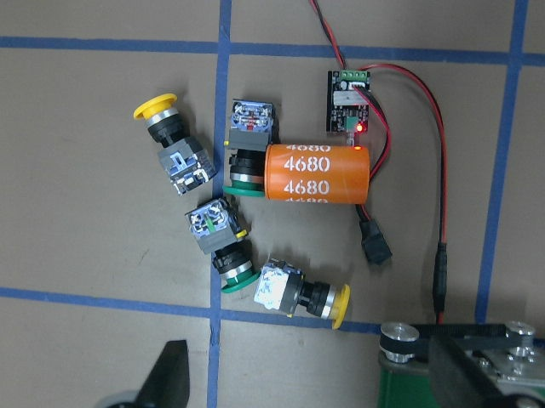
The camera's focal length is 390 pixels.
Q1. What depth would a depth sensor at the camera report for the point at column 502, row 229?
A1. 13 inches.

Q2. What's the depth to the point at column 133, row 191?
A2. 14 inches.

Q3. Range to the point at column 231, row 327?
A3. 15 inches.

